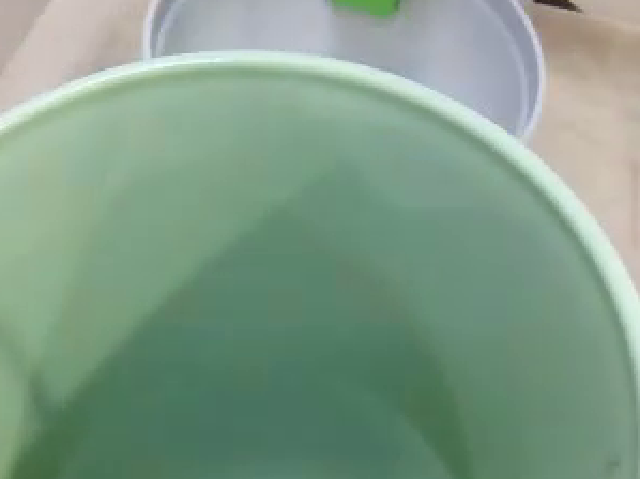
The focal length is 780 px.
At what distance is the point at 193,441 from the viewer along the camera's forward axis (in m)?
0.15

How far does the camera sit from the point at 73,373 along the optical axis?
0.391 feet

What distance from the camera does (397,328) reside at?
12.2cm

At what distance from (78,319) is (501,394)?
0.215ft

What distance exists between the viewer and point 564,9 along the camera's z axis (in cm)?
35.2

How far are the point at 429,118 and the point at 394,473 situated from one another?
0.237 feet

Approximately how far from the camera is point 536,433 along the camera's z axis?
10.4cm

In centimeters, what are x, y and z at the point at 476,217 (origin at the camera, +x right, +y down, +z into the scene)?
(2.1, -0.3, 10.3)

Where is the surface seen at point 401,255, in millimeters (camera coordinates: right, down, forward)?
(12, 2, 115)

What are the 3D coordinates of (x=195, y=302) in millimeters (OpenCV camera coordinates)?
(-20, 10, 124)

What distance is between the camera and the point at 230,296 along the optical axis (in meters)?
0.12

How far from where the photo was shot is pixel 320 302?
12.5 centimetres

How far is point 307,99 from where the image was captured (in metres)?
0.11

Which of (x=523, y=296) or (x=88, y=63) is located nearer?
(x=523, y=296)

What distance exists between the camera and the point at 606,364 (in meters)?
0.09

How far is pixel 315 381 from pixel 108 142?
0.188ft

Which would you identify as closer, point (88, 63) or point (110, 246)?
point (110, 246)

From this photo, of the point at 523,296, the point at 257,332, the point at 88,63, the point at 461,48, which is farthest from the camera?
the point at 88,63

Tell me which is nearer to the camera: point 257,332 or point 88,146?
point 88,146

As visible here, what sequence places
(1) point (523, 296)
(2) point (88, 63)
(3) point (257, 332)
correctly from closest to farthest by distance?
(1) point (523, 296) → (3) point (257, 332) → (2) point (88, 63)

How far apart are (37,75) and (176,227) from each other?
243 millimetres

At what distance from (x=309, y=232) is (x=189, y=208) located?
0.060 feet

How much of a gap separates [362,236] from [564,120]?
0.786ft
